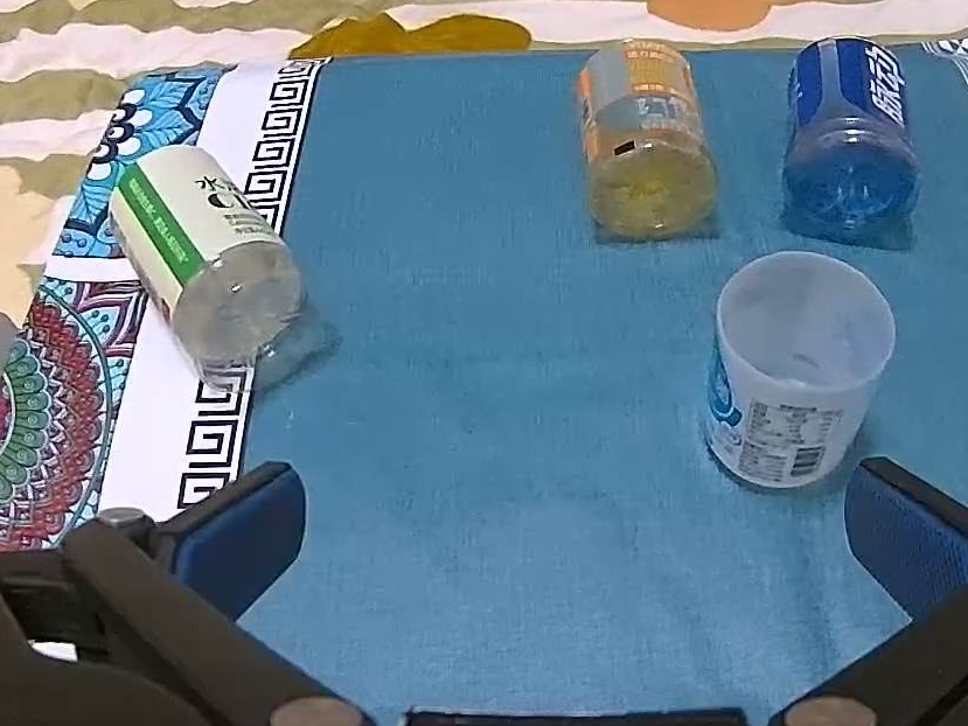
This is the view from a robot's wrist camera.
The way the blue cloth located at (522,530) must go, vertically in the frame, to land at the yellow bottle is up.
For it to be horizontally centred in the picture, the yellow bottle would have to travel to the left.
